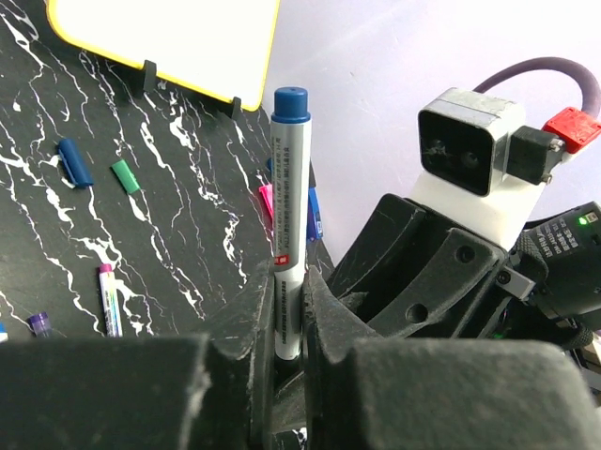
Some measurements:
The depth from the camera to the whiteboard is 44 centimeters.
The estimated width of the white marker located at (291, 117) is 1 centimeter.
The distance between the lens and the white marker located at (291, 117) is 10 centimeters.
